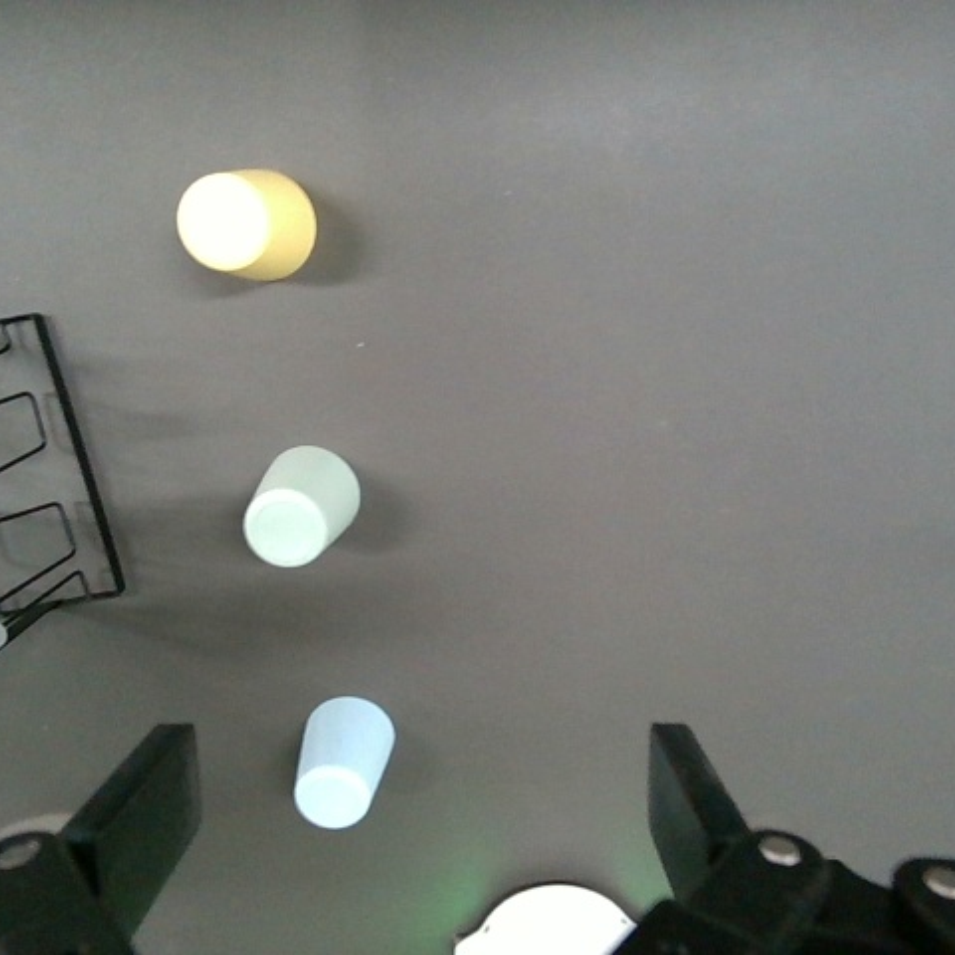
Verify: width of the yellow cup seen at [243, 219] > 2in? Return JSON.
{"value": true}

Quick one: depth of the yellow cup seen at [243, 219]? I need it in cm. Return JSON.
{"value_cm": 46.3}

